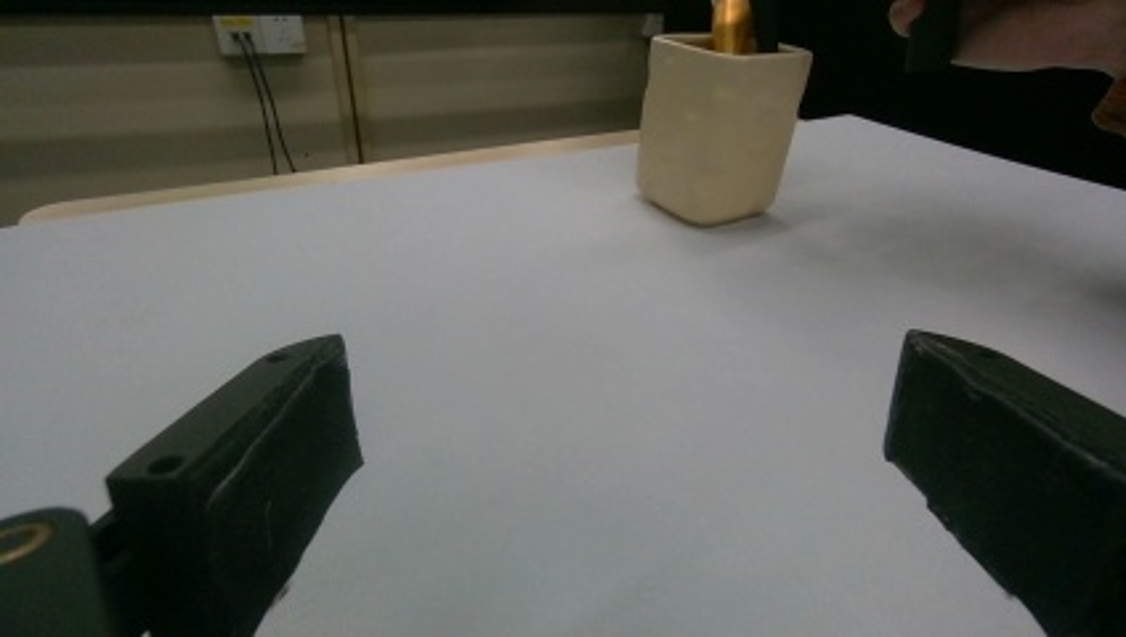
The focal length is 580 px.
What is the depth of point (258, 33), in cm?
121.1
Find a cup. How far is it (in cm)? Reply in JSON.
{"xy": [721, 99], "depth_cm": 33.7}
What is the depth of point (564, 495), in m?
0.199
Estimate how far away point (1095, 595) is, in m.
0.061
